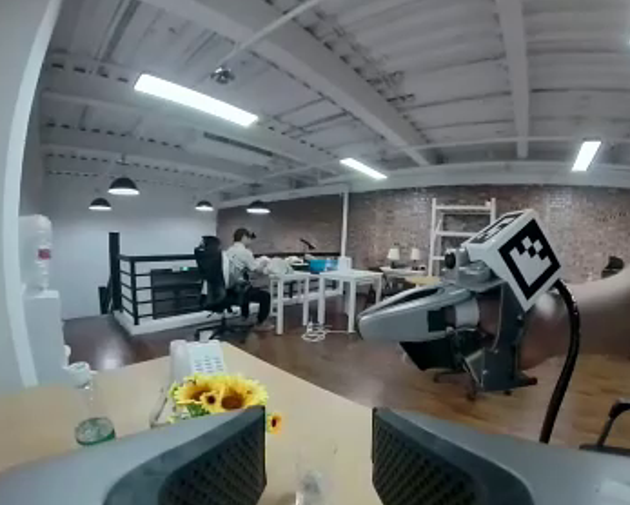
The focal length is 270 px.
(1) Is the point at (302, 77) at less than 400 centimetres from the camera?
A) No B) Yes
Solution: B
